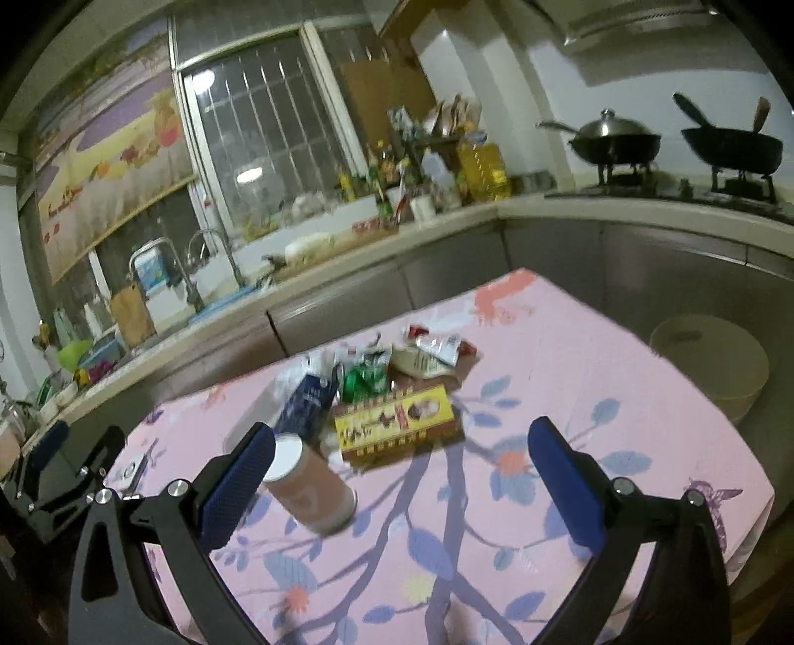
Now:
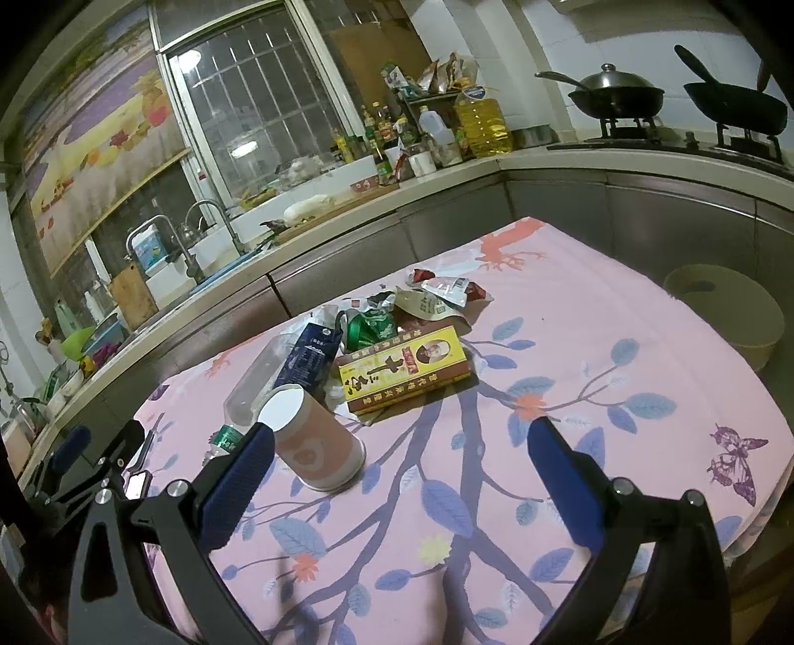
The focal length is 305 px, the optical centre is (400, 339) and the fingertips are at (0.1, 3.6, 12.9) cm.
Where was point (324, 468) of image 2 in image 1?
[317, 513]
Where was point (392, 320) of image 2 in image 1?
[386, 375]
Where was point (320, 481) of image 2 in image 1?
[313, 523]
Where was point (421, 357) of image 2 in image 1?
[412, 414]
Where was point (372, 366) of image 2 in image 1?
[366, 420]
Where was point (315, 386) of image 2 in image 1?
[312, 434]
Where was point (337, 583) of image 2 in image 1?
[327, 616]
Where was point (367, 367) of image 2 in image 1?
[361, 421]
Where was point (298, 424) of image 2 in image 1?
[296, 473]
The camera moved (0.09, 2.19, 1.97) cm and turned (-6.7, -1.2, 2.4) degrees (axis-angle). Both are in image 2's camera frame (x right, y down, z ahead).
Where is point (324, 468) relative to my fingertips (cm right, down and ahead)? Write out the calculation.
In image 1: (317, 513)
Lens distortion: too large to triangulate
Depth ≈ 23.2 cm
Right of the camera ≈ -6.3 cm
Down from the camera ≈ 10.7 cm
Offset = (right, down, depth) − fingertips = (-6.3, 10.7, 23.2) − (0.1, 3.6, 12.9) = (-6.4, 7.1, 10.3) cm
If I closed now, would that point be between the fingertips? no
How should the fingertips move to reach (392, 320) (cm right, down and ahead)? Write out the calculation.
In image 1: (386, 375)
Lens distortion: small
With the camera's turn undone = (386, 375) rotated by (6.7, 1.2, -2.4) degrees = (393, 340)
Disparity in y = 340 − 320 = 20 px
Pixels from centre = 340 − 339 = 1 px
Depth = (focal length × move down − pixels from centre × move ahead) / disparity = (305 × 2.19 − 1 × 1.97) / 20 = (667.95 − 1.97) / 20 = 665.98 / 20 = 33.3 cm
Right of the camera = (x − centre x) × depth / focal length = (392 − 400) × 33.3 / 305 = -0.9 cm
Down from the camera = (y − centre y) × depth / focal length = (320 − 339) × 33.3 / 305 = -2.1 cm
Offset = (right, down, depth) − fingertips = (-0.9, -2.1, 33.3) − (0.1, 3.6, 12.9) = (-1.0, -5.7, 20.4) cm
If I closed now, would that point be between the fingertips? no
